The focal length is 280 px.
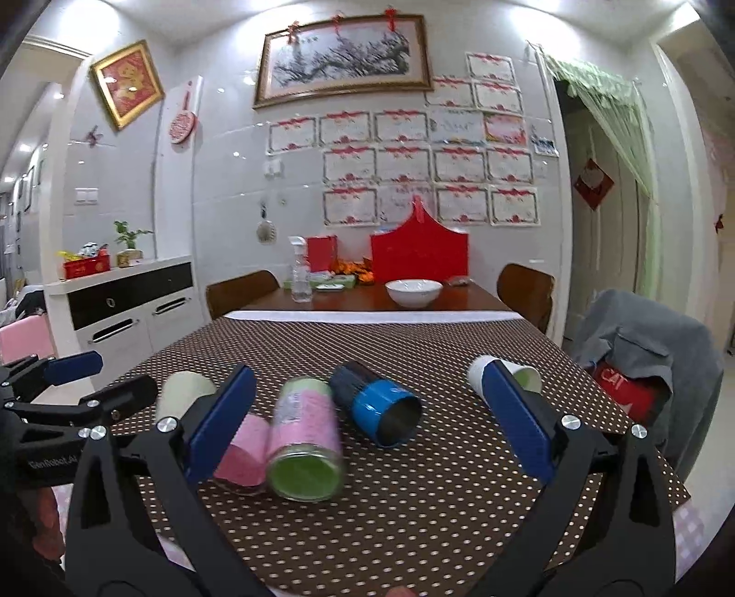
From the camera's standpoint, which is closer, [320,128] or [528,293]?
[528,293]

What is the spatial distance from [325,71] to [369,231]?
0.936 metres

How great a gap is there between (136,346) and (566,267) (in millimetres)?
2242

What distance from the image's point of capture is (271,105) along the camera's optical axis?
1.285m

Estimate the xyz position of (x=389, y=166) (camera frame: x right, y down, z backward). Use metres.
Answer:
(0.103, -0.570, -1.297)

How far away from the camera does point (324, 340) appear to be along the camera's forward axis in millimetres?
593

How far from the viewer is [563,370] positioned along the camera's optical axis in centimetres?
37.8

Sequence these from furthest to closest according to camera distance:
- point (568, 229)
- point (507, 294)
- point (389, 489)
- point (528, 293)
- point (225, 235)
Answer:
point (225, 235) → point (568, 229) → point (507, 294) → point (528, 293) → point (389, 489)

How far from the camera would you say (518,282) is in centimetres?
101.1

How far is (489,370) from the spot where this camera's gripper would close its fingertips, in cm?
5.4

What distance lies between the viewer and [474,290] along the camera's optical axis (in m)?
1.012

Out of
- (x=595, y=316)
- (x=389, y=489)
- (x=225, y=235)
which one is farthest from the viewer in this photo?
(x=225, y=235)

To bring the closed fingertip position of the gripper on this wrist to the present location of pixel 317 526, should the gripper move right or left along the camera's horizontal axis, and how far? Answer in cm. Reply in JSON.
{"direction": "left", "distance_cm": 4.4}

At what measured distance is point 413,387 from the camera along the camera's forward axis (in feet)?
1.305

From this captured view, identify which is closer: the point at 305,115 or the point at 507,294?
the point at 507,294

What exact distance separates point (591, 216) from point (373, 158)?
1819mm

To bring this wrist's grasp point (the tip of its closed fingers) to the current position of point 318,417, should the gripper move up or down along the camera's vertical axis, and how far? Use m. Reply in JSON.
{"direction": "down", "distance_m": 0.087}

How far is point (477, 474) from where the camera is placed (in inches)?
8.57

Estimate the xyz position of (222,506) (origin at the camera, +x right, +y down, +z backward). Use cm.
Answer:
(-13.4, 20.3, -17.3)

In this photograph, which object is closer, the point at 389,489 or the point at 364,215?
the point at 389,489

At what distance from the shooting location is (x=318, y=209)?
137.2 cm

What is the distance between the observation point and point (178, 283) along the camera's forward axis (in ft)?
4.445

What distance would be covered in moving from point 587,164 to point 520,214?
48.72 inches

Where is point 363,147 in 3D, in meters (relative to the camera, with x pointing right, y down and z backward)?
(-0.025, -0.677, -1.290)

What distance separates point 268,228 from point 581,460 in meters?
1.525

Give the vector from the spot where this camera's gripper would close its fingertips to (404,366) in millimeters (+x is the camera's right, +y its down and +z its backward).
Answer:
(60, 102, -334)

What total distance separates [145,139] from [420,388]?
2088mm
